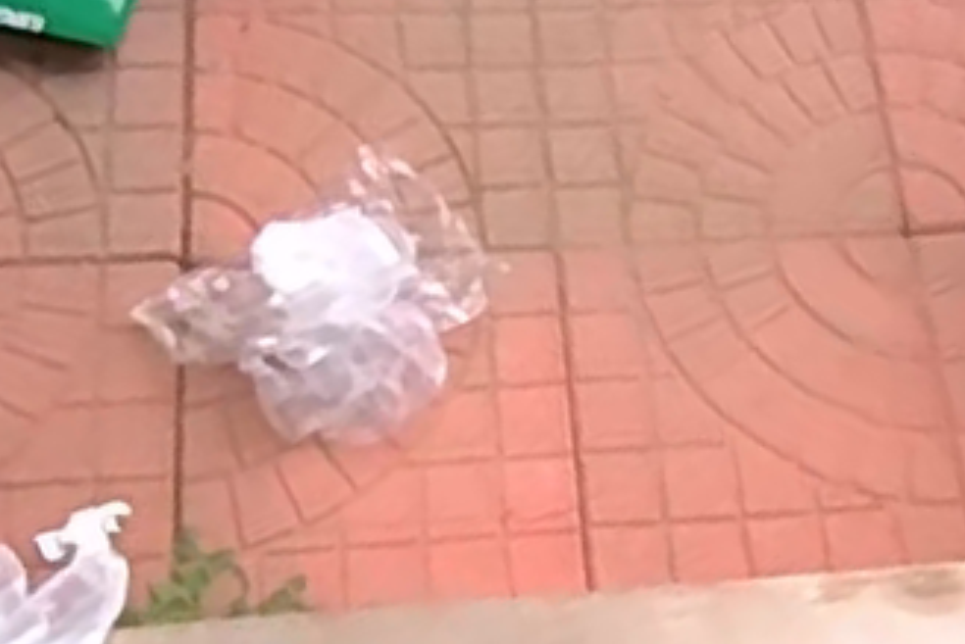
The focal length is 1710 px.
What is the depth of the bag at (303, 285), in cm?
181.3
